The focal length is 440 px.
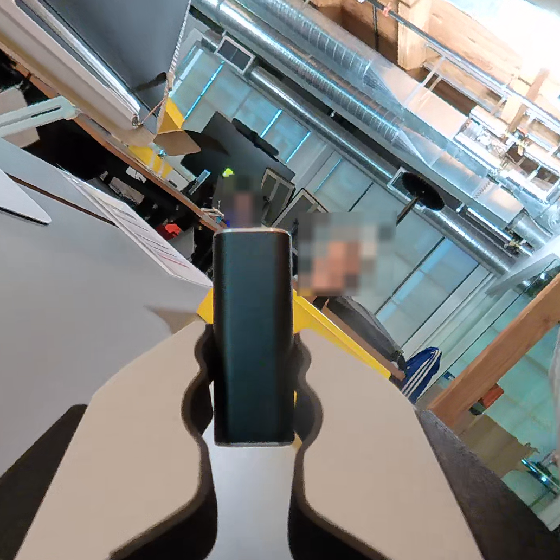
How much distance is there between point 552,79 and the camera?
416.5 centimetres

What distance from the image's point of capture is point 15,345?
0.237 metres

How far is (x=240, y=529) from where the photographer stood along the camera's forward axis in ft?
0.751

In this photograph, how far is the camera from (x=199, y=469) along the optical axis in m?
0.073

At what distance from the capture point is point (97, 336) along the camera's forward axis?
32.0 centimetres

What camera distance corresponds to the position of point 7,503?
6.4 centimetres

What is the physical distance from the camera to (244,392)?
10.9cm
